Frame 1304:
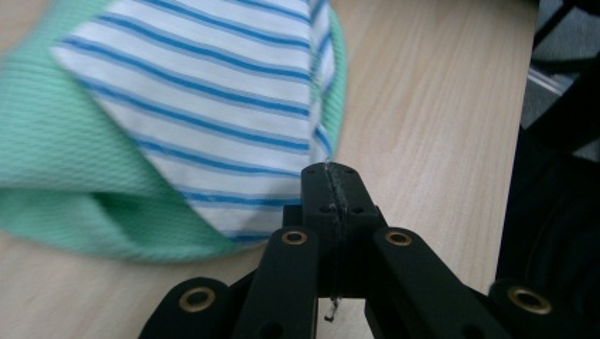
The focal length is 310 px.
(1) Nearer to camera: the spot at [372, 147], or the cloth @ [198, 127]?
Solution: the cloth @ [198, 127]
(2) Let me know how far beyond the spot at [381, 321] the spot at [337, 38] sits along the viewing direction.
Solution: approx. 10.3 centimetres
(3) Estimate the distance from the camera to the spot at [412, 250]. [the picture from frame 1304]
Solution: approx. 6.7 centimetres
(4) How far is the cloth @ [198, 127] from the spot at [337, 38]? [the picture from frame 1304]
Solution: approx. 9.4 centimetres
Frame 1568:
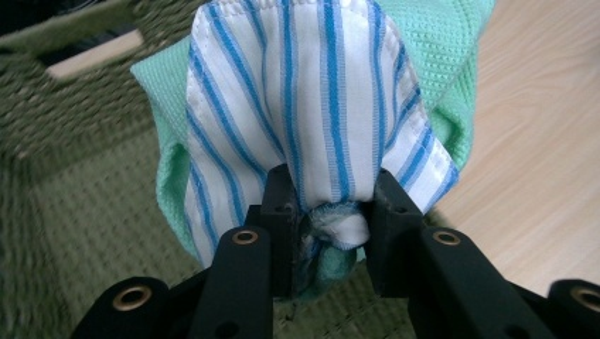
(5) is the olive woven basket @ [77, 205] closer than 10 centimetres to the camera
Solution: no
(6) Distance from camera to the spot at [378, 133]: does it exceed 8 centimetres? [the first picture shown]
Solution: yes
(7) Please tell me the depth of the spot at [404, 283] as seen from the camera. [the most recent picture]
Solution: approx. 8.0 centimetres
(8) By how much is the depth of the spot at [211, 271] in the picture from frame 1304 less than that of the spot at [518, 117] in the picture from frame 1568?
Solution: 20.4 centimetres
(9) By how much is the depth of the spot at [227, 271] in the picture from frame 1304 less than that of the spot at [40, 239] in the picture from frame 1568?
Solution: 14.8 centimetres
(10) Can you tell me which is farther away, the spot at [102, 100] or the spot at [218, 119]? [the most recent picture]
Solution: the spot at [102, 100]
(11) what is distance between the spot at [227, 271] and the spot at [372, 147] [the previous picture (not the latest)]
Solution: approx. 9.0 centimetres
